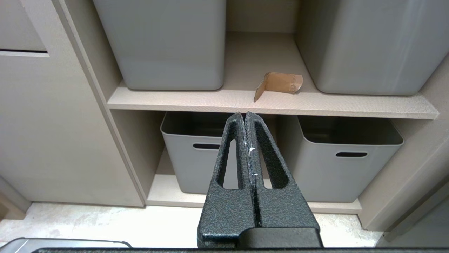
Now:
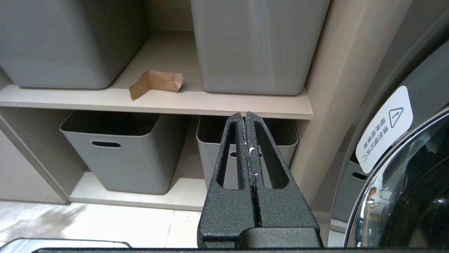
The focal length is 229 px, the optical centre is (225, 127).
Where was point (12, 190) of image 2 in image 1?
[93, 194]
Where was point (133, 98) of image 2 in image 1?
[255, 100]
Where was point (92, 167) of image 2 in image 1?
[179, 169]
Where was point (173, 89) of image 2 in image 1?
[291, 91]
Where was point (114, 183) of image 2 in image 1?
[194, 185]
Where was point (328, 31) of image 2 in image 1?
out of view
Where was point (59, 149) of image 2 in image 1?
[141, 152]
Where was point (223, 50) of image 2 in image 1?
[361, 52]
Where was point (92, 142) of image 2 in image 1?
[193, 145]
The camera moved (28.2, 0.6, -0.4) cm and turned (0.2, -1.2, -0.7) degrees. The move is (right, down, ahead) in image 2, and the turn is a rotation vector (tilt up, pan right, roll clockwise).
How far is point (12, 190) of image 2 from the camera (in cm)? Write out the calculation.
Same point in image 1: (93, 194)
Lens distortion: small
Without the rotation = (93, 194) rotated by (-0.2, 1.2, 0.7) degrees = (98, 193)
Disparity in x = 98 - 12 = 86 px
Pixels from centre = 98 - 225 = -127 px
Depth = (focal length * move right - pixels from centre * move ahead) / disparity = (229 * 28.2 - (-127) * (-0.4)) / 86 = (6457.8 - 50.8) / 86 = 6407 / 86 = 74.5 cm
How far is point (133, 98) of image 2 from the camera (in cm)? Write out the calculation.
Same point in image 1: (255, 100)
Lens distortion: small
Without the rotation = (255, 100) rotated by (-0.2, 1.2, 0.7) degrees = (260, 101)
Disparity in x = 260 - 133 = 127 px
Pixels from centre = 260 - 225 = 35 px
Depth = (focal length * move right - pixels from centre * move ahead) / disparity = (229 * 28.2 - 35 * (-0.4)) / 127 = (6457.8 - (-14)) / 127 = 6471.8 / 127 = 51.0 cm
